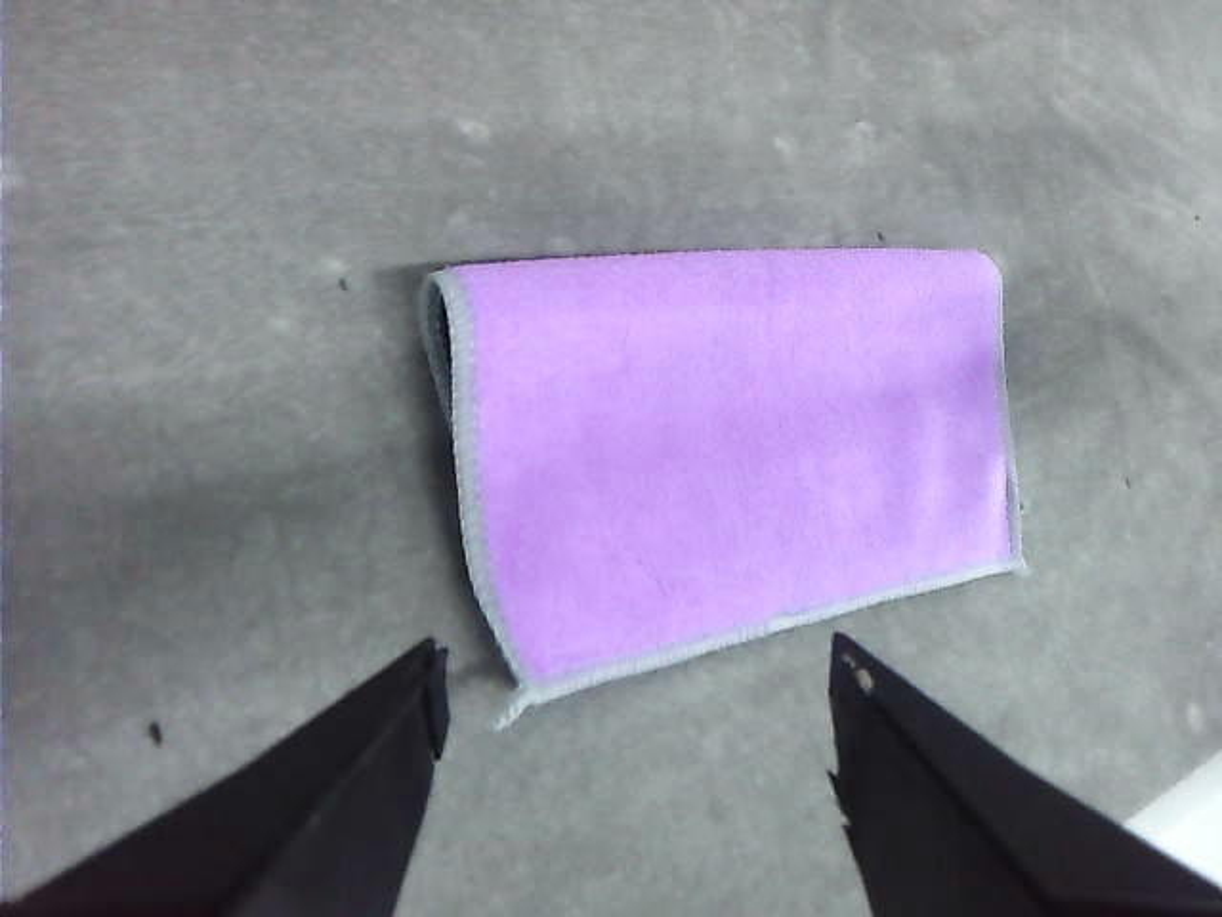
> Not the length, the width: how wide is the purple fabric?
Approximately 5.1 in.
> Tell me the distance between the camera and the purple fabric.
Approximately 11.5 in.
